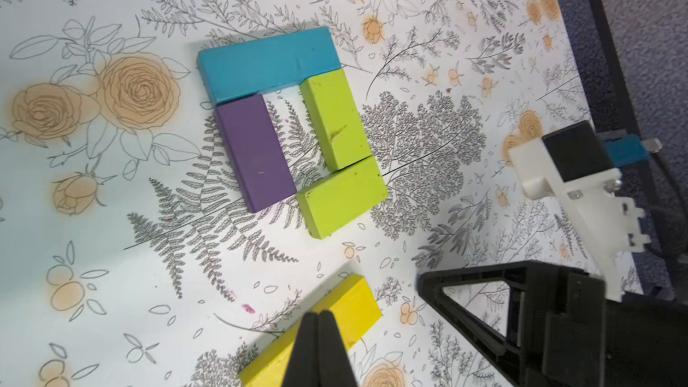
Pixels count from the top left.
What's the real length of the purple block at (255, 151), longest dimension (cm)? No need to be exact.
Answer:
6cm.
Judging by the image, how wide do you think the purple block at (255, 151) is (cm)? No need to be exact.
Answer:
3cm.
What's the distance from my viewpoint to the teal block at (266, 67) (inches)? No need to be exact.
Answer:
7in.
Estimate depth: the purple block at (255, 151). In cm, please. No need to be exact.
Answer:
18cm.
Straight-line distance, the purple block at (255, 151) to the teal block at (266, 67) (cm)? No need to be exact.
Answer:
5cm.
